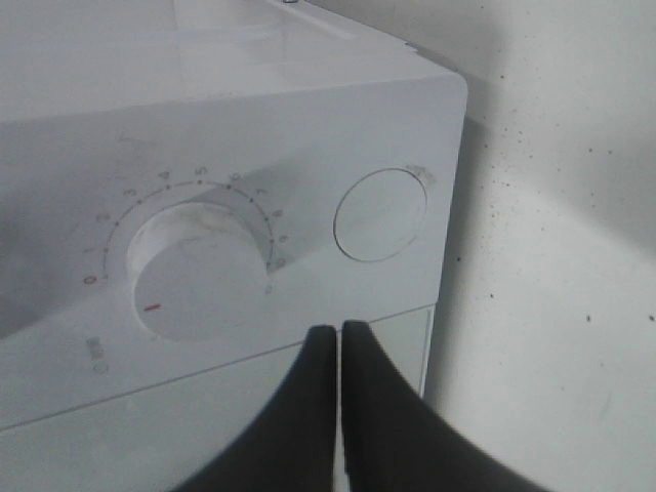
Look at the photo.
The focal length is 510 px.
Along the viewing direction, how far away is the round button seen at (x=379, y=214)? Answer: Somewhere near 16.3 centimeters.
Depth estimate for the surface at (x=194, y=150), please. Answer: That's 13.3 centimeters.
Which one is more in the foreground, the surface at (x=480, y=300) or the surface at (x=233, y=191)? Answer: That's the surface at (x=233, y=191).
